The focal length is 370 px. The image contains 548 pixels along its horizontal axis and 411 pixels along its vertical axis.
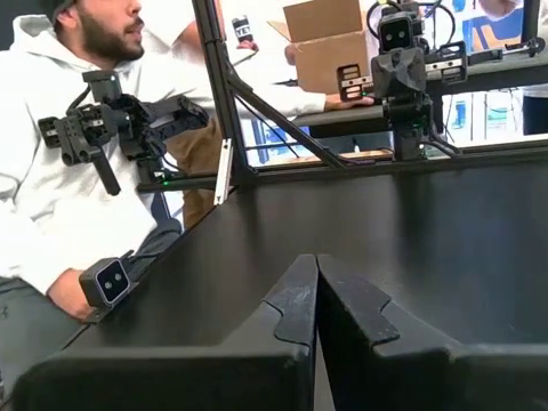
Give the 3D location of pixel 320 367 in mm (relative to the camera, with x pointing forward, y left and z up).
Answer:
(304, -39, -134)

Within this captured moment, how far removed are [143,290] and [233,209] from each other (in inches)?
10.09

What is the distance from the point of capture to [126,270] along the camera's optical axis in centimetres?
52.5

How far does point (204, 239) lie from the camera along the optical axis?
0.586 m

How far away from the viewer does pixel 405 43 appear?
534 millimetres

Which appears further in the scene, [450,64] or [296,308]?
[450,64]

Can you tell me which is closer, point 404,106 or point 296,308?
point 296,308

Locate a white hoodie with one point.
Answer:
[38, 171]

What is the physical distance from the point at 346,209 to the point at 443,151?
10.19 inches

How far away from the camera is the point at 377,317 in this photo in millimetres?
67

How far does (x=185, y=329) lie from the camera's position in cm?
38.3

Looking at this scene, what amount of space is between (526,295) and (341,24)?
140.0 cm

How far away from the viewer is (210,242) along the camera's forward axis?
1.880 feet

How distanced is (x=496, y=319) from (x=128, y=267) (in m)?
0.460

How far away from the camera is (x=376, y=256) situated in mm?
443

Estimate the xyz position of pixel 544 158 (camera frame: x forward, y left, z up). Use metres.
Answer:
(0.634, -0.477, 0.084)

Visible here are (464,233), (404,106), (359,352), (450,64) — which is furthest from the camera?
(404,106)

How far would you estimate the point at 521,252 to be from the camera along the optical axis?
0.393 meters
